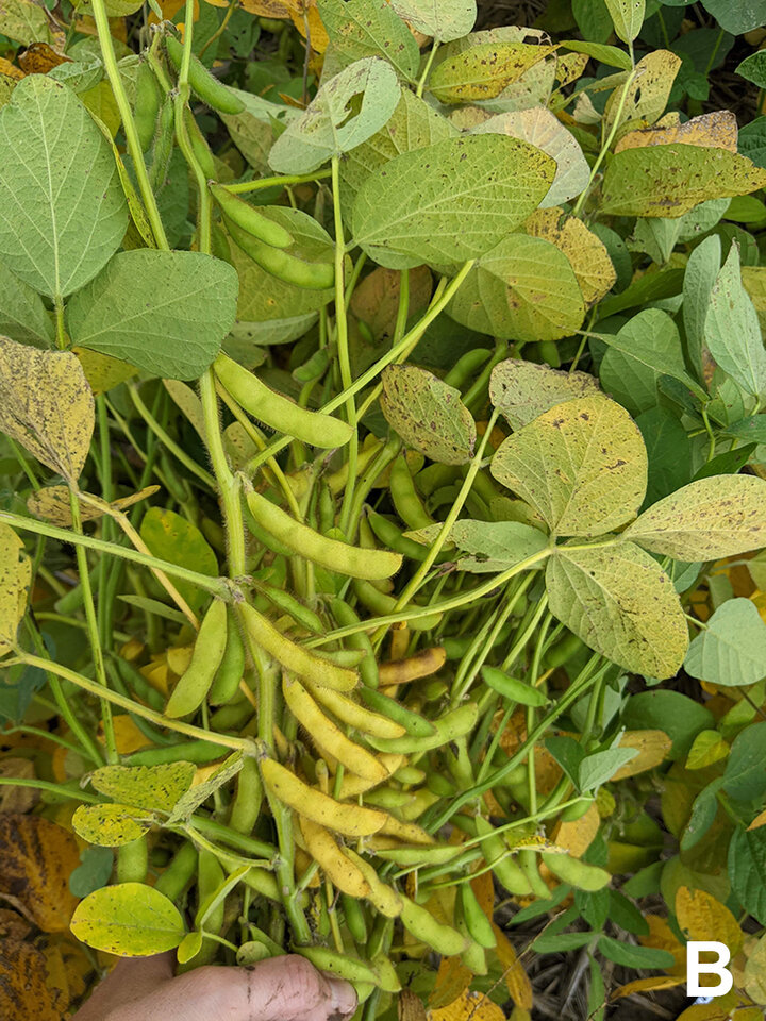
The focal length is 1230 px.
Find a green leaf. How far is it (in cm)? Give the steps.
Pixel: (449, 199)
Edge pixels: (353, 233), (553, 163)
Size in the image = sqrt((553 - 353)**2 + (233 - 163)**2) = 212 px
Real size ~ 7.0 cm
Distance from the camera = focal length * real size / size in the image = 1230 * 7.0 / 212 = 40.6 cm
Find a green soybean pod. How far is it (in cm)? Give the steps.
Pixel: (321, 544)
Edge pixels: (247, 504), (390, 575)
Size in the image = sqrt((390 - 247)**2 + (575 - 504)**2) = 160 px
Real size ~ 5.5 cm
Distance from the camera = focal length * real size / size in the image = 1230 * 5.5 / 160 = 42.3 cm
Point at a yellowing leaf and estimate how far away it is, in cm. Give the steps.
Pixel: (687, 133)
Edge pixels: (617, 143), (736, 128)
Size in the image = sqrt((736 - 617)**2 + (143 - 128)**2) = 120 px
Real size ~ 4.9 cm
Distance from the camera = focal length * real size / size in the image = 1230 * 4.9 / 120 = 50.2 cm
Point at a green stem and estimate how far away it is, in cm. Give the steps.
Pixel: (93, 631)
Edge pixels: (71, 490), (114, 763)
Size in the image = sqrt((114 - 71)**2 + (763 - 490)**2) = 276 px
Real size ~ 9.9 cm
Distance from the camera = focal length * real size / size in the image = 1230 * 9.9 / 276 = 44.1 cm
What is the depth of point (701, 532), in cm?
44.6
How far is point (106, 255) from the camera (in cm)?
40.2
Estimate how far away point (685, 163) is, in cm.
47.3
